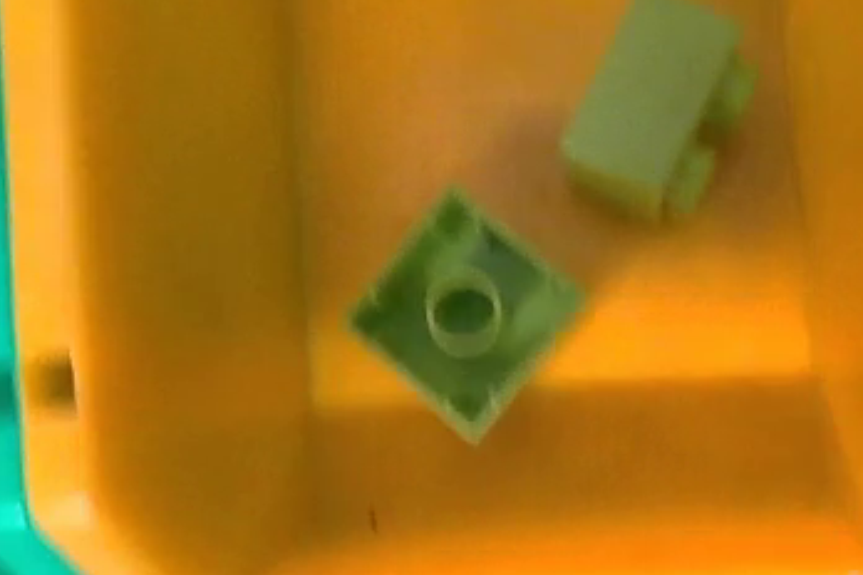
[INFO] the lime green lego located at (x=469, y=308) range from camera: 17.0 cm.
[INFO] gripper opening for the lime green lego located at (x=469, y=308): 3.2 cm.
